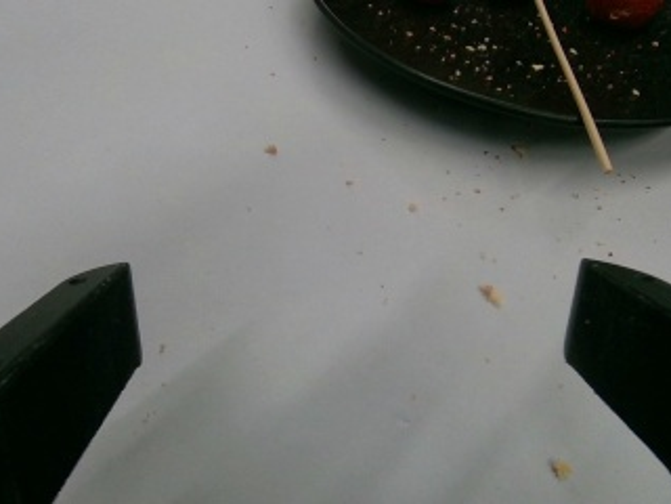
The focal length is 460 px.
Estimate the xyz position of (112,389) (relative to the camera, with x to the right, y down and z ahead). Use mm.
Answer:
(-40, 25, 79)

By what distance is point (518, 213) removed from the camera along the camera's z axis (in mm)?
165

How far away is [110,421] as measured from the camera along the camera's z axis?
110 mm

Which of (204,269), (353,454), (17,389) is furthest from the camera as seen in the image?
(204,269)

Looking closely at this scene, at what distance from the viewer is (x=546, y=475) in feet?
0.38

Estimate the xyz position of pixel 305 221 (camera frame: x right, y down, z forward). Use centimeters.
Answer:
(-1.1, -1.0, 15.3)

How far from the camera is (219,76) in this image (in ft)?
0.63

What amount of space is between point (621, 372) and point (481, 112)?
0.462ft

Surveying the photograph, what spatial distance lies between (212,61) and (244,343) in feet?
0.44

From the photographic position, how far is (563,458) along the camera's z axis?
0.12 meters

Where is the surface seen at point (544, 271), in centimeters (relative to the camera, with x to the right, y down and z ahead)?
(6.7, 0.7, 15.2)

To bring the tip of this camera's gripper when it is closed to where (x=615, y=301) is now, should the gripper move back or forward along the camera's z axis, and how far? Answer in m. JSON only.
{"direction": "back", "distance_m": 0.032}

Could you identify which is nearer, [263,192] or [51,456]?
[51,456]

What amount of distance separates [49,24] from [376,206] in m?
0.18

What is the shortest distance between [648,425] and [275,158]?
132mm

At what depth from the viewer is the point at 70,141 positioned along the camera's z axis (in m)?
0.16

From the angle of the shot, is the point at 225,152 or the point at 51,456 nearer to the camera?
the point at 51,456

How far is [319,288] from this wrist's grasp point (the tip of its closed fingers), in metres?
0.03

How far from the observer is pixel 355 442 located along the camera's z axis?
115mm

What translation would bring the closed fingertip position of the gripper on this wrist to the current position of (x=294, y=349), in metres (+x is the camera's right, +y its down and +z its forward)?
(-0.013, 0.020, 0.013)

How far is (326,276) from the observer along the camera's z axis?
5.57 inches

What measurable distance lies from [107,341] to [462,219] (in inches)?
4.77

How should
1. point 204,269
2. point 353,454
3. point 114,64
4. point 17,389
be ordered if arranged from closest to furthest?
1. point 17,389
2. point 353,454
3. point 204,269
4. point 114,64

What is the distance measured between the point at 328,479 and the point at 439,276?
6.9 cm

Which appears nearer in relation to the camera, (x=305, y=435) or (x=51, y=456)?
(x=51, y=456)

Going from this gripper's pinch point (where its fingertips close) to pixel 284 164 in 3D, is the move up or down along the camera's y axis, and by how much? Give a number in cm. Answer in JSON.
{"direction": "up", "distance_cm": 4.0}

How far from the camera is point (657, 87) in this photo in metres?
0.19
